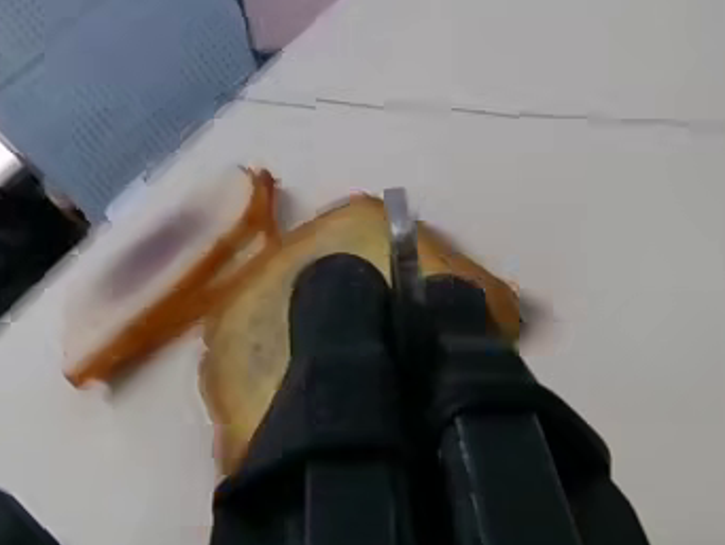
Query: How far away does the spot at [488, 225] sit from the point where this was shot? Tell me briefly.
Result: Approximately 324 mm.
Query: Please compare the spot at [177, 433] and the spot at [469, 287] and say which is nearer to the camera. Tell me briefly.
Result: Looks like the spot at [469, 287].
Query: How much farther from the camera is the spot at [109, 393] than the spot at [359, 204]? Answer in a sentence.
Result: My estimate is 62 mm.
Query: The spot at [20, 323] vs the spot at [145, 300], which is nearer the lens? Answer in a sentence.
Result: The closer one is the spot at [145, 300].
